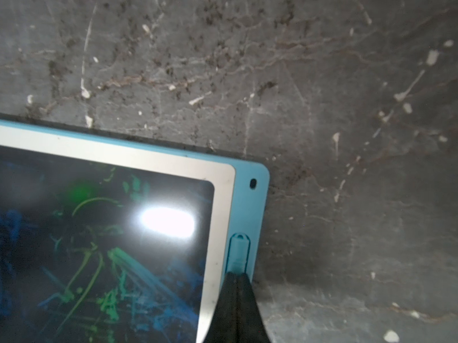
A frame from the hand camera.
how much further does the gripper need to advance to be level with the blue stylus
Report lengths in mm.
Approx. 5 millimeters.

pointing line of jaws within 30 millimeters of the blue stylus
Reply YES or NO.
YES.

